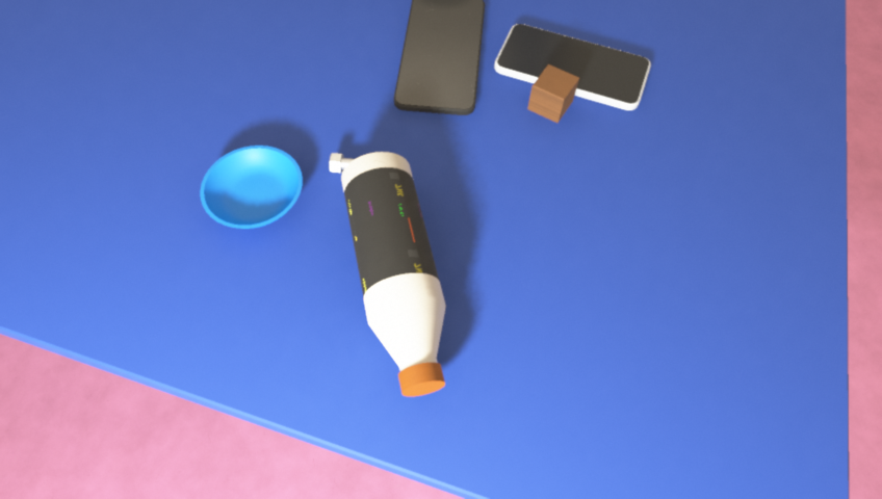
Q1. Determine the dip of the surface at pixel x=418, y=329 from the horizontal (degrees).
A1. 27°

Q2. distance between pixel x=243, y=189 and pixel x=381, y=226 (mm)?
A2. 151 mm

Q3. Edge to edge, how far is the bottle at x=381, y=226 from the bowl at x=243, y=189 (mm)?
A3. 35 mm

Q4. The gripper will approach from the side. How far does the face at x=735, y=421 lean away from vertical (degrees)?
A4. 90°

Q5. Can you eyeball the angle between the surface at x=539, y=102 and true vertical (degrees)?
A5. 0°

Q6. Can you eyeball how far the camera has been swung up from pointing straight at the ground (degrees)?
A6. 29°

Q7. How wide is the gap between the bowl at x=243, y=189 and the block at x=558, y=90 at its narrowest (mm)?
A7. 217 mm

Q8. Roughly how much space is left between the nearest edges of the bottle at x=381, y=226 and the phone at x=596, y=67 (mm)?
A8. 160 mm

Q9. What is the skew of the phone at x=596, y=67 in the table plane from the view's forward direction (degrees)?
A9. 69°

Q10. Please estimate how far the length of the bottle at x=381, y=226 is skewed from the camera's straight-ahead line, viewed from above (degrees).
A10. 14°

